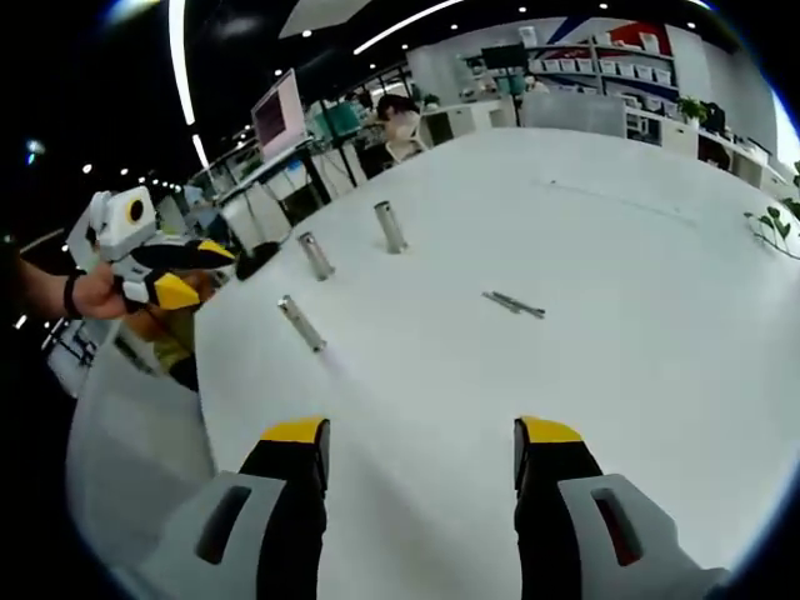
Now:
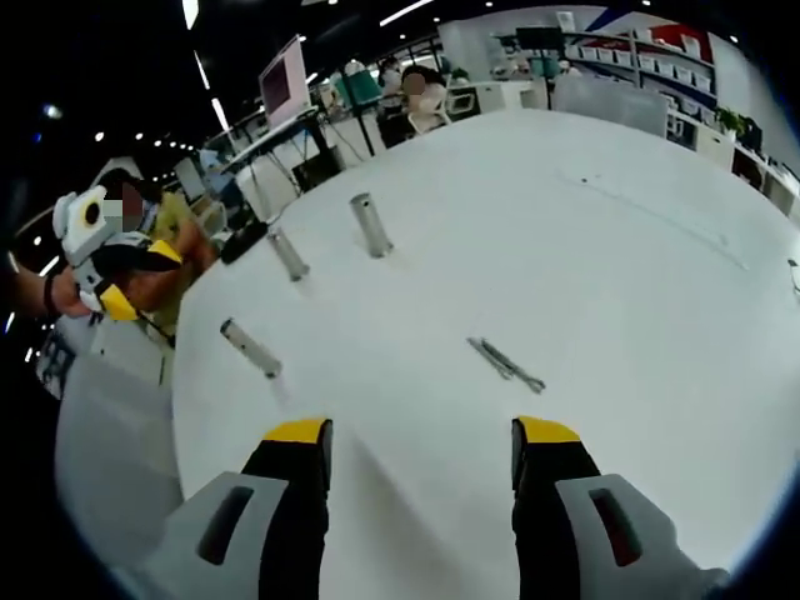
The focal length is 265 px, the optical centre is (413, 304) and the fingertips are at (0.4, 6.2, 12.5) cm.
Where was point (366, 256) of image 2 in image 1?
[386, 254]
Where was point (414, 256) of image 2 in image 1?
[427, 249]
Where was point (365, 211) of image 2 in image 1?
[386, 215]
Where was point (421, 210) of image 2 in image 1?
[426, 217]
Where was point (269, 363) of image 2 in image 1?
[315, 337]
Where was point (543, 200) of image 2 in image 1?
[525, 200]
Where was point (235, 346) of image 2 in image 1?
[290, 319]
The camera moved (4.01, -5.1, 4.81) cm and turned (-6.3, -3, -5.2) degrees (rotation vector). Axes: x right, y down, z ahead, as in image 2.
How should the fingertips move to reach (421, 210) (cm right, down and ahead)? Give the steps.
Match in image 1: (426, 217)
Lens distortion: small
With the camera's turn undone = (426, 217) rotated by (6.3, 3, 5.2) degrees = (450, 185)
Disparity in x = 450 - 421 = 29 px
Pixels from centre = 450 - 413 = 37 px
Depth = (focal length × move right - pixels from centre × move ahead) / disparity = (265 × 4.01 - 37 × 4.81) / 29 = (1062.65 - 177.97) / 29 = 884.68 / 29 = 30.5 cm
Right of the camera ≈ 1.0 cm
Down from the camera ≈ -11.3 cm
From the fingertips = (right, down, depth) - fingertips = (1.0, -11.3, 30.5) - (0.4, 6.2, 12.5) = (0.6, -17.5, 18.0) cm
Between the fingers? no
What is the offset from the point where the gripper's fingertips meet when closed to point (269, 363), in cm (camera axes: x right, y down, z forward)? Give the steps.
Match in image 1: (315, 337)
Lens distortion: too large to triangulate
Depth ≈ 19.1 cm
Right of the camera ≈ -11.8 cm
Down from the camera ≈ 4.8 cm
From the fingertips = (right, down, depth) - fingertips = (-11.8, 4.8, 19.1) - (0.4, 6.2, 12.5) = (-12.2, -1.4, 6.6) cm
Between the fingers? no
